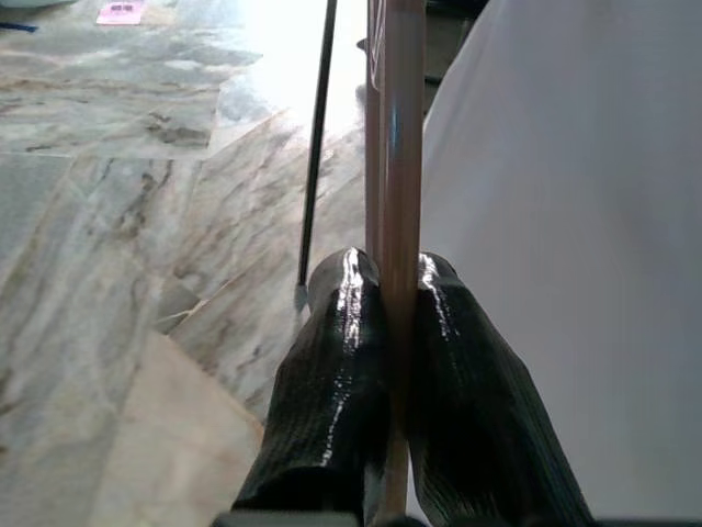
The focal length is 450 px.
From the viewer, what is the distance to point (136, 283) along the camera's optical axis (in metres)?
0.95

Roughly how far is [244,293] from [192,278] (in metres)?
0.12

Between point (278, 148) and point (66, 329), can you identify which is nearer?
point (66, 329)

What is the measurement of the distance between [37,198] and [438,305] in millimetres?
1246

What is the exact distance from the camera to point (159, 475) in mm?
754

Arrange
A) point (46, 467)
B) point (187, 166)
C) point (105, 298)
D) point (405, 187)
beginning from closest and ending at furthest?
point (405, 187) < point (46, 467) < point (105, 298) < point (187, 166)

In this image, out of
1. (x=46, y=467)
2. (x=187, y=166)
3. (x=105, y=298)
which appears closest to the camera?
(x=46, y=467)

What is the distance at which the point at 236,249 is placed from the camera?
3.314 ft

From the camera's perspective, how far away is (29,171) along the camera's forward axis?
1.10 meters

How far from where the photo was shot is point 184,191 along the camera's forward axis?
1096 millimetres

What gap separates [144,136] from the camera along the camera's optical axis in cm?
119.4

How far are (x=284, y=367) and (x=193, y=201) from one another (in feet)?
3.57

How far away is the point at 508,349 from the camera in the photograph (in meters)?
0.07

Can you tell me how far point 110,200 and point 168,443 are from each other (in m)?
0.59

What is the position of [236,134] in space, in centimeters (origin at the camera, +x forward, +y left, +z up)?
(122.1, 30.5, 33.5)

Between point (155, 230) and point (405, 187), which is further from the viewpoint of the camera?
point (155, 230)

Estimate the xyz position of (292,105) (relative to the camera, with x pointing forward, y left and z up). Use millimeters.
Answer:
(1301, 164, 440)

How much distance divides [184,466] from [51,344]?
365 millimetres

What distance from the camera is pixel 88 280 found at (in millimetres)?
945

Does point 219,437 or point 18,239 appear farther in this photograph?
point 18,239

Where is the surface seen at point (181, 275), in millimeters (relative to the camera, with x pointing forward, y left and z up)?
(965, 359, -36)

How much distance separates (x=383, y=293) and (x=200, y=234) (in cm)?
101.5

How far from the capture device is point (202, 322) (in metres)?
0.91
